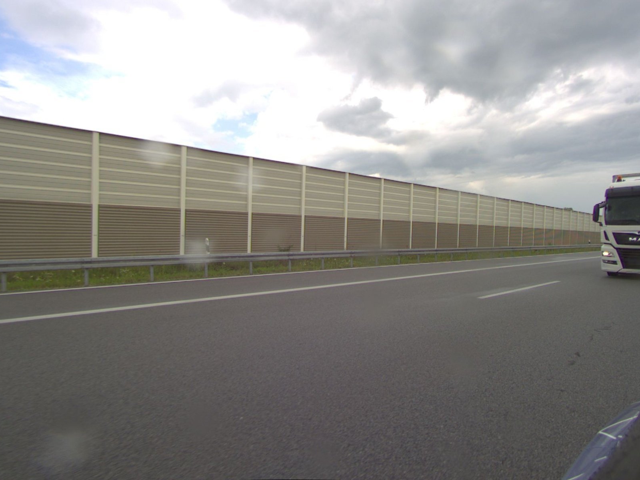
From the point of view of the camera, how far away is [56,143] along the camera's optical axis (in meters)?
15.4

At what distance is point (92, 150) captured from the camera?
16251 millimetres

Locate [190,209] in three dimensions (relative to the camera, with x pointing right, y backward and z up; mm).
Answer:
(-6486, -19422, 1487)

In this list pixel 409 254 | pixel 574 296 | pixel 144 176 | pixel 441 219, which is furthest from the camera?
pixel 441 219

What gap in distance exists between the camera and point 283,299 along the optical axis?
912cm

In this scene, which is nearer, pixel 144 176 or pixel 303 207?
pixel 144 176

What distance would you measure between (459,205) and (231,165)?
25.1m

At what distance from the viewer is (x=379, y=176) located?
30.1 m

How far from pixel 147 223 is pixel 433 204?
82.7ft

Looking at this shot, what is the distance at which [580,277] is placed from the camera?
1499 cm

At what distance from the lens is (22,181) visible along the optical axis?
14666mm

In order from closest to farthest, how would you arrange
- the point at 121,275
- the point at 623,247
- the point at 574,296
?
the point at 574,296 → the point at 121,275 → the point at 623,247

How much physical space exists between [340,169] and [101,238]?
15607 millimetres

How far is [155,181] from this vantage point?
18291 millimetres

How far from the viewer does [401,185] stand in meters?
32.1

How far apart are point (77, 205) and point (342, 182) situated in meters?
16.4

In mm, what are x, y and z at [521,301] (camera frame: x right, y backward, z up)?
(4505, -9308, -1330)

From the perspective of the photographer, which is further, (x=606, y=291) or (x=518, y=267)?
(x=518, y=267)

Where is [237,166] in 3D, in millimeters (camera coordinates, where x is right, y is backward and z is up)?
(-4512, -21466, 3893)

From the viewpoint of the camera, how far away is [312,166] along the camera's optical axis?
994 inches

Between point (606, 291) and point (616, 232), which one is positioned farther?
point (616, 232)

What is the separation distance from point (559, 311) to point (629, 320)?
108 centimetres

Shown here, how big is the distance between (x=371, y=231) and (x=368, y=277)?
15839 millimetres
